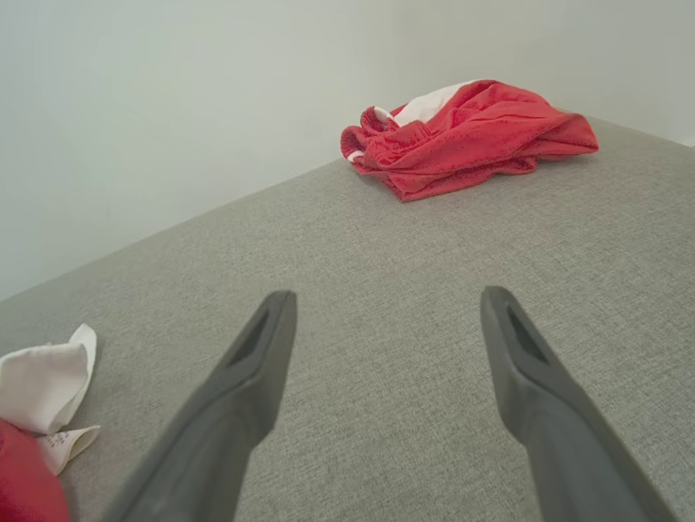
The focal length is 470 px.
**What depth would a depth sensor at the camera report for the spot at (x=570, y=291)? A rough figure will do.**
Approximately 212 mm

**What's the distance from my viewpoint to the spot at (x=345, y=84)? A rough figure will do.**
Approximately 610 mm

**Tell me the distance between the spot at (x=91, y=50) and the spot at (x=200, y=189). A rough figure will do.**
Approximately 183 mm

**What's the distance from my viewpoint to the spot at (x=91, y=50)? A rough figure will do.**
Approximately 545 mm

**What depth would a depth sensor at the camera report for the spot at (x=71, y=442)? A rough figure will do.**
Approximately 225 mm

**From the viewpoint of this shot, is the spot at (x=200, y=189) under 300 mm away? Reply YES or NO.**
NO

